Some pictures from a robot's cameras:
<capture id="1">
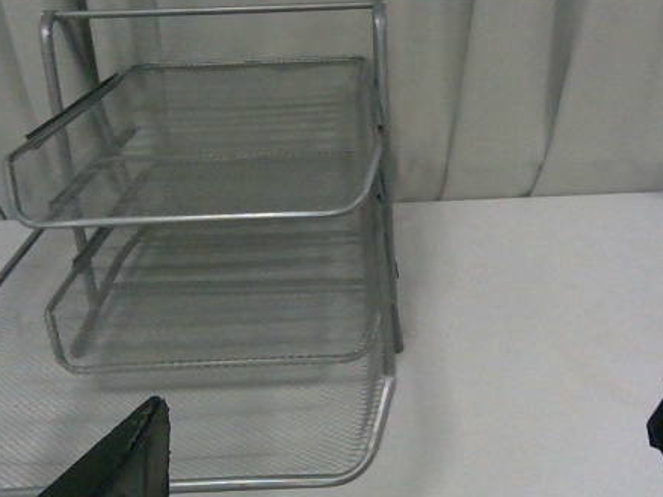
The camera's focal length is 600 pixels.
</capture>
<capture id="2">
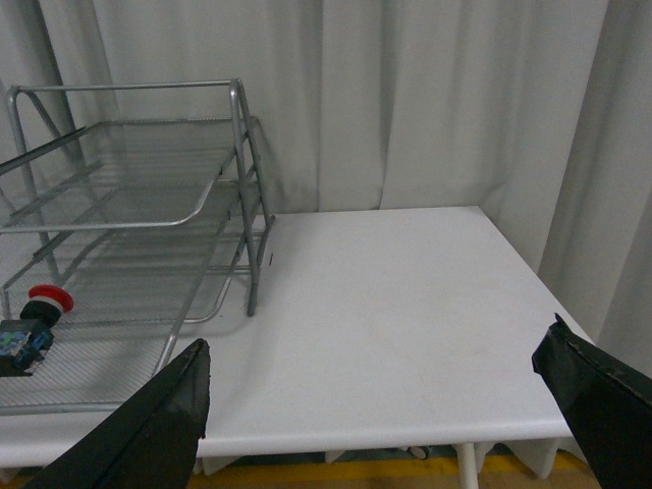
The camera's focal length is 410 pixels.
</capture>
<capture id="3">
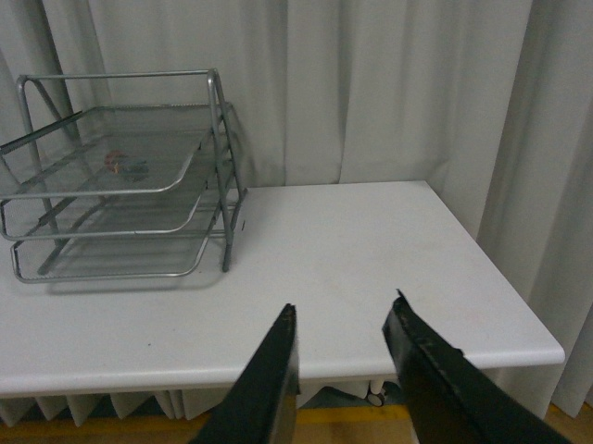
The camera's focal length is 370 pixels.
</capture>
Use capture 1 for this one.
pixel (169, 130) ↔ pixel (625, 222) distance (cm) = 55.7
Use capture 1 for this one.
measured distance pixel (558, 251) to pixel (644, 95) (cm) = 21.1
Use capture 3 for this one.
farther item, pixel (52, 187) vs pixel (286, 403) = pixel (52, 187)
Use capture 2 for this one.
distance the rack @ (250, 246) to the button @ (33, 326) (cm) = 25.6
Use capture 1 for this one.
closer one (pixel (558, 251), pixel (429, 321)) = pixel (429, 321)
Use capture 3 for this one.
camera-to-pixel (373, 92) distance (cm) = 68.4
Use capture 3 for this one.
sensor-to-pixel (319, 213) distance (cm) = 70.3
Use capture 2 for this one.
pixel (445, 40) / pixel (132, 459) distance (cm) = 69.6
